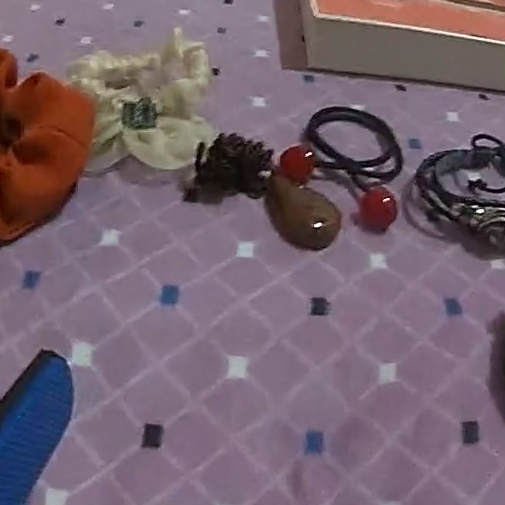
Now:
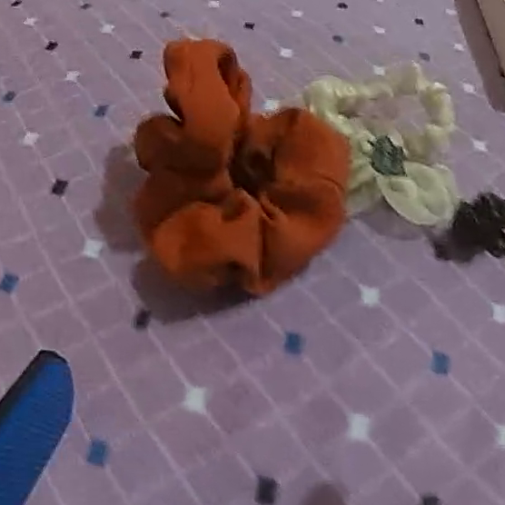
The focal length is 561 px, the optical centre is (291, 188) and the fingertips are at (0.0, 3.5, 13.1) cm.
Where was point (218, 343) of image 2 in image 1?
out of view
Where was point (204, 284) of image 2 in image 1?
out of view
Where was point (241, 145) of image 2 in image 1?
out of view
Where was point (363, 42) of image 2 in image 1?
[163, 24]
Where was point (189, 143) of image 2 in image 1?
out of view
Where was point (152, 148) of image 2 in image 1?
out of view
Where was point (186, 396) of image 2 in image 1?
out of view
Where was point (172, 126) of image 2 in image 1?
out of view
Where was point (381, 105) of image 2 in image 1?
[155, 74]
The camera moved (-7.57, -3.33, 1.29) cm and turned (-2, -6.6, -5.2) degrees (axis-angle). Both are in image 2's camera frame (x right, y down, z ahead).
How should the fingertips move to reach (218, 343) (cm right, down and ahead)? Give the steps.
In image 1: out of view, so can't triangulate
Estimated depth ≈ 18.4 cm
Right of the camera ≈ -2.5 cm
Down from the camera ≈ 5.2 cm
Offset = (right, down, depth) - fingertips = (-2.5, 5.2, 18.4) - (0.0, 3.5, 13.1) = (-2.5, 1.7, 5.3) cm
Between the fingers? no
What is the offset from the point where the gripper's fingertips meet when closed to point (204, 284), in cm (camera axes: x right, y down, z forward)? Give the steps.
In image 1: out of view, so can't triangulate
Estimated depth ≈ 18.0 cm
Right of the camera = (x - centre x) · depth / focal length = (204 - 291) · 18.0 / 561 = -2.8 cm
Down from the camera = (y - centre y) · depth / focal length = (284 - 188) · 18.0 / 561 = 3.1 cm
Offset = (right, down, depth) - fingertips = (-2.8, 3.1, 18.0) - (0.0, 3.5, 13.1) = (-2.8, -0.4, 4.9) cm
Between the fingers? no
